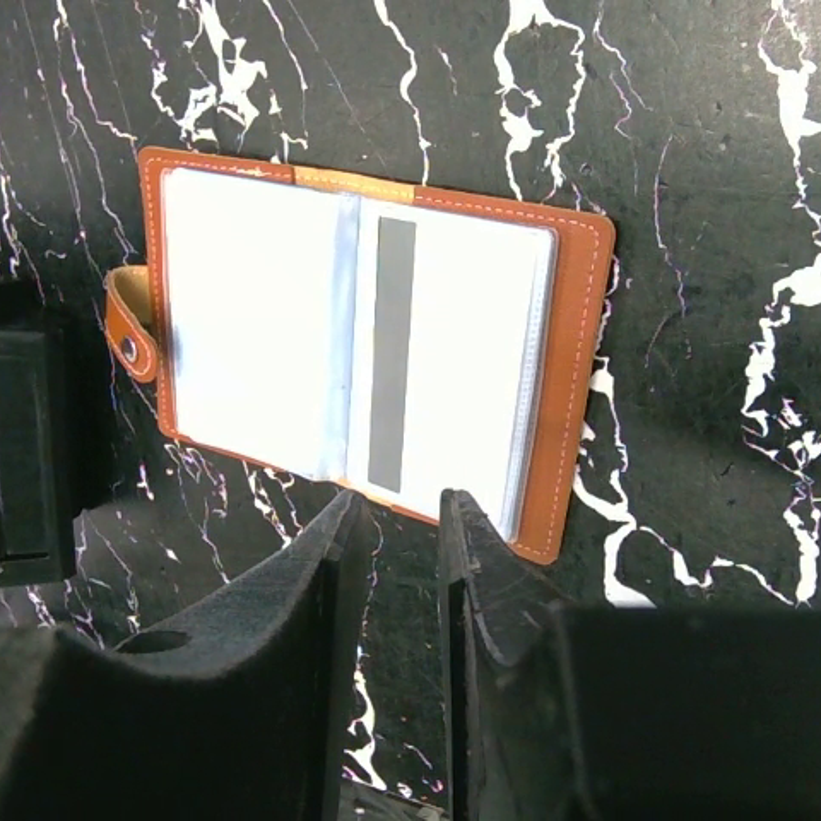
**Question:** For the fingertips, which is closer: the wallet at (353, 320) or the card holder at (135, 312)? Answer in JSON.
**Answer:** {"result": "wallet"}

